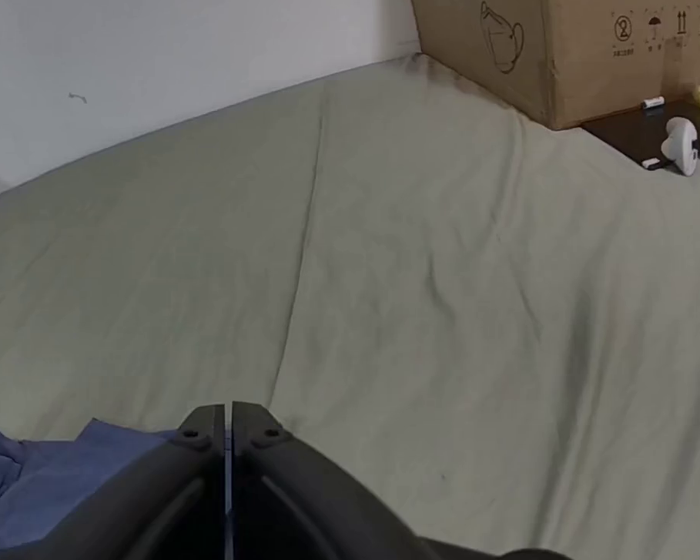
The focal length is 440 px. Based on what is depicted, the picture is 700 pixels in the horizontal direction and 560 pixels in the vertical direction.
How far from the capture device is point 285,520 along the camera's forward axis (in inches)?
2.95

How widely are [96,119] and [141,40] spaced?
0.260 metres

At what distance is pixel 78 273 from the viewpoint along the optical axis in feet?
1.815

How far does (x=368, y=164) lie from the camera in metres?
0.637

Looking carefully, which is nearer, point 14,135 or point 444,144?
point 444,144

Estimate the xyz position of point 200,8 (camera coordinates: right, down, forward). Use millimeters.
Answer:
(-332, -663, 881)

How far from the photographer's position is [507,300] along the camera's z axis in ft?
1.310

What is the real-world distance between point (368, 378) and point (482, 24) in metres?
0.683

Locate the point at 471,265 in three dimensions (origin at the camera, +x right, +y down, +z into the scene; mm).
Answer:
(124, -13, 440)

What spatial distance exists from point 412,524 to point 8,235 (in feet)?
3.063

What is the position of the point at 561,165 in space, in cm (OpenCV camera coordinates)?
(29.1, -14.0, 54.5)

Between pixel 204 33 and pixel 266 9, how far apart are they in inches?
6.69

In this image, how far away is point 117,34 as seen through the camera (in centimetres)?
85.9

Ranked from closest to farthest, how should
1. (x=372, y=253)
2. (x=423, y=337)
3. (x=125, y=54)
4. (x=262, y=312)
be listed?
(x=423, y=337) → (x=262, y=312) → (x=372, y=253) → (x=125, y=54)

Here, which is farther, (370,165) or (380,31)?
(380,31)

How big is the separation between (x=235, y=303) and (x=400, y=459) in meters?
0.244

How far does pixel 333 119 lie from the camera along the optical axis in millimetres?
797

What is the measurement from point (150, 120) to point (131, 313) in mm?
780

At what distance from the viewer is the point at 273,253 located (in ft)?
1.673

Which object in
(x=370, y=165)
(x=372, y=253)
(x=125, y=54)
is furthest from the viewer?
(x=125, y=54)

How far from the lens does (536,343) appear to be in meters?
0.358

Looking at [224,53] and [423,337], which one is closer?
[423,337]

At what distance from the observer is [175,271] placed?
516 mm
